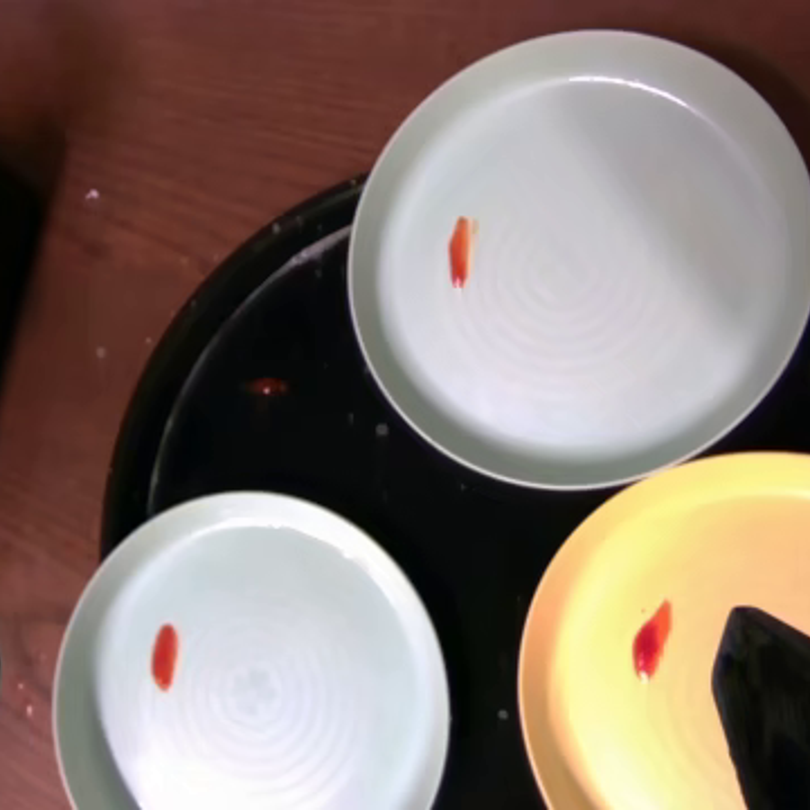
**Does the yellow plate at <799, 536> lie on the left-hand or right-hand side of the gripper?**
Right, that's it.

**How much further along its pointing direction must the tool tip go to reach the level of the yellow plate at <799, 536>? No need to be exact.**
16 cm or so.

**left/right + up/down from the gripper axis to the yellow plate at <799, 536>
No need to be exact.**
Move 17 cm right and 9 cm down.

